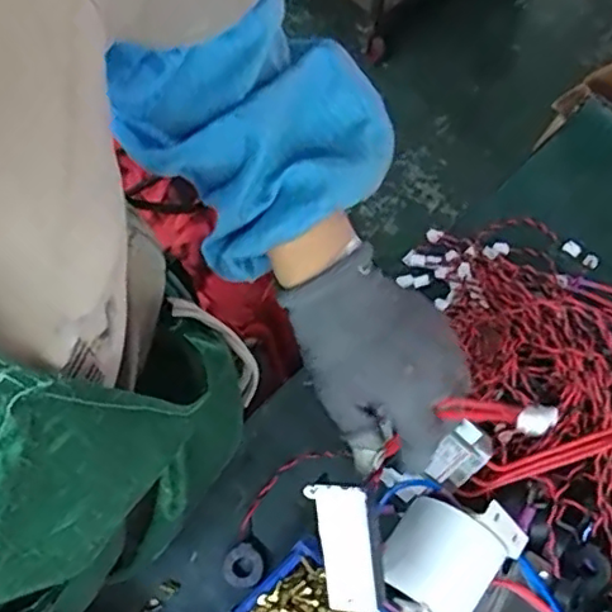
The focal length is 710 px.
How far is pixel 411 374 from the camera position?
0.391 m

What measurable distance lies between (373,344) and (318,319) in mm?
33

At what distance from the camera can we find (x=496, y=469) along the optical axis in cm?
55.3

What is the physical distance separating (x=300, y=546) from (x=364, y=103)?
32.4 centimetres

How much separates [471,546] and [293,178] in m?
0.289

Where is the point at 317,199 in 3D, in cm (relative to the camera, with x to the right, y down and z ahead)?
(0.6, -5.0, 37.3)

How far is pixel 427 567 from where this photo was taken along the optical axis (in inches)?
19.51

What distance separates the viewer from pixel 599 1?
6.378ft

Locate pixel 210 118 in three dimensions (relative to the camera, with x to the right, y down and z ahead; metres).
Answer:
(-0.047, -0.090, 0.377)

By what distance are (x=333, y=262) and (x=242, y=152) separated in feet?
0.248

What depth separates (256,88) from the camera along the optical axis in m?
0.375

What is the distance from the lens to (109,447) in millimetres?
263

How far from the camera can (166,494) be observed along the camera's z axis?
1.431 feet

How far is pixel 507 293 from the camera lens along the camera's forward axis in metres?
0.612

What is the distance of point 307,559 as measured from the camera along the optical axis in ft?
1.740

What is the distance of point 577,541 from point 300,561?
0.741ft

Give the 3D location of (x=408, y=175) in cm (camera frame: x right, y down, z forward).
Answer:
(23.5, -28.3, 170.9)
